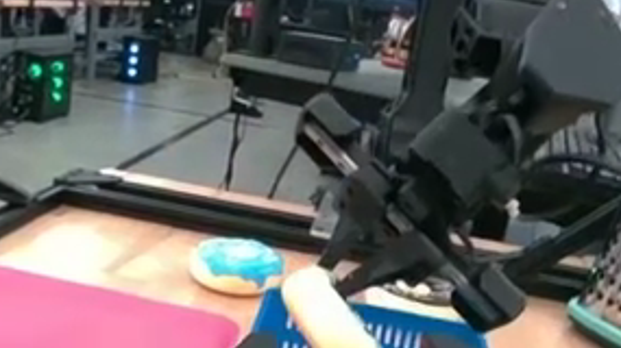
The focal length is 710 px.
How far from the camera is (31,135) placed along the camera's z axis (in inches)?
155.12

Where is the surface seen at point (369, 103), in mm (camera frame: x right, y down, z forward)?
(91, -109, 1130)

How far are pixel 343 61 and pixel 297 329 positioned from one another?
34.72 inches

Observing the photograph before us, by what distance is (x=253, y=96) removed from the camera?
128.4 centimetres

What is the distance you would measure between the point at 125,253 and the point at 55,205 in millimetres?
144

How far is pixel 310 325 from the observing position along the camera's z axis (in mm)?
388

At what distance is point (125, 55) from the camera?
16.617 feet

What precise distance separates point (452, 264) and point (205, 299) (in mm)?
258

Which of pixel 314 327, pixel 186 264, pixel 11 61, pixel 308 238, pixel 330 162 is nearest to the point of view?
pixel 314 327

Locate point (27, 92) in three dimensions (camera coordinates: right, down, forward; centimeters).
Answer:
(-167.8, -47.9, 415.1)

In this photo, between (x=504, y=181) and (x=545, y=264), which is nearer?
(x=504, y=181)

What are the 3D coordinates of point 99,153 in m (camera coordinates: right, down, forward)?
(-1.133, -0.107, 3.751)

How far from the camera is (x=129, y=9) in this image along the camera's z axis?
509.7 cm

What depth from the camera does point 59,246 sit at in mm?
661

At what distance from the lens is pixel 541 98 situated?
0.393 meters

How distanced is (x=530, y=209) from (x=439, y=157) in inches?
27.33

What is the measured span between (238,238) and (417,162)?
0.395 meters

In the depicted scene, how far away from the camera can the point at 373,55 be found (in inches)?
53.27

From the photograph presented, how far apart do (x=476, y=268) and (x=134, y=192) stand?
50.8 cm

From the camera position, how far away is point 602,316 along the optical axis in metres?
0.643

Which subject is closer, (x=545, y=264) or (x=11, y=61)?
(x=545, y=264)

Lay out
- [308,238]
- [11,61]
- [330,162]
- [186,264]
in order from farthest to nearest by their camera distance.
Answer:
[11,61] > [308,238] > [186,264] > [330,162]

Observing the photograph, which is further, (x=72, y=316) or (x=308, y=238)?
(x=308, y=238)
